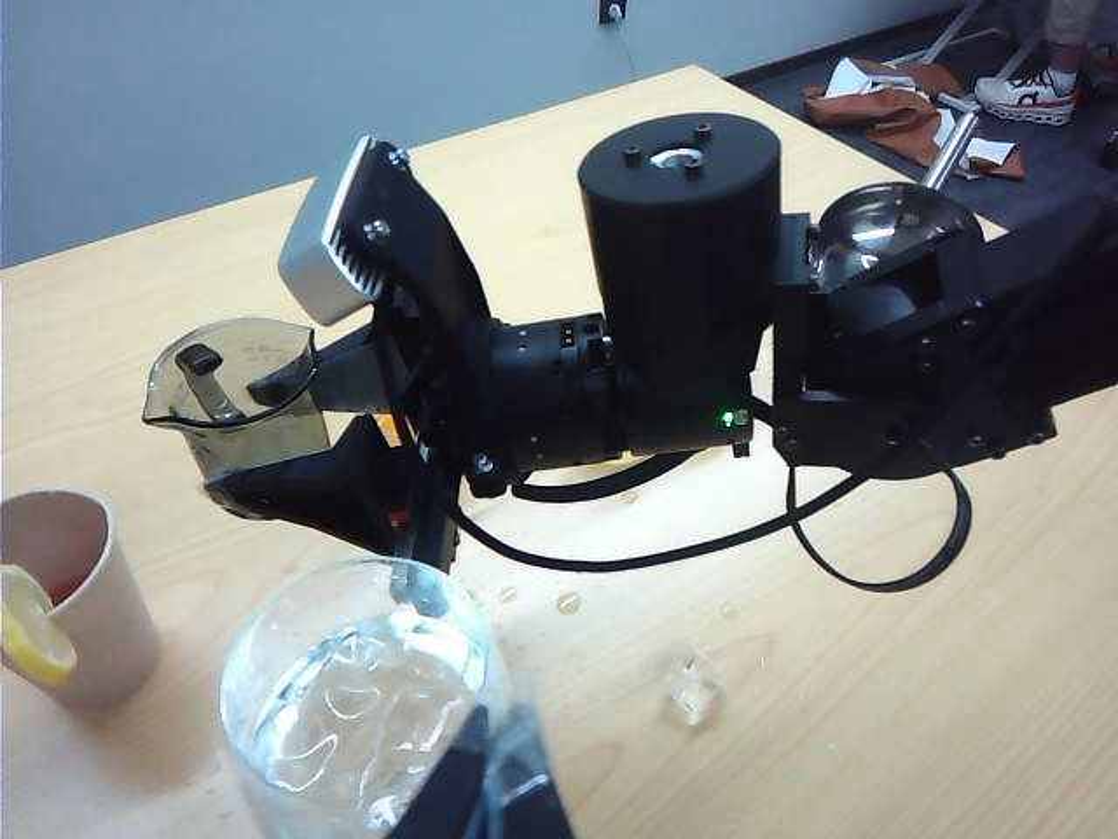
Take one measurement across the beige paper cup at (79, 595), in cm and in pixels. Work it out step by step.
True span ≈ 10.6 cm
Edges: (58, 490), (101, 705)
Span in pixels = √((101 - 58)² + (705 - 490)²) = 219 px
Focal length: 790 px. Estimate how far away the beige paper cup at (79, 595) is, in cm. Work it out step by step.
Depth = focal length · true span / span in pixels = 790 · 10.6 / 219 = 38.2 cm
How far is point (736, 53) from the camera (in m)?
2.683
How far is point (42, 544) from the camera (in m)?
0.375
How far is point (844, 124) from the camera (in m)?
2.762
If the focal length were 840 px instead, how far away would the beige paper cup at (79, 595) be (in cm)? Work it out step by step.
Depth = focal length · true span / span in pixels = 840 · 10.6 / 219 = 40.7 cm
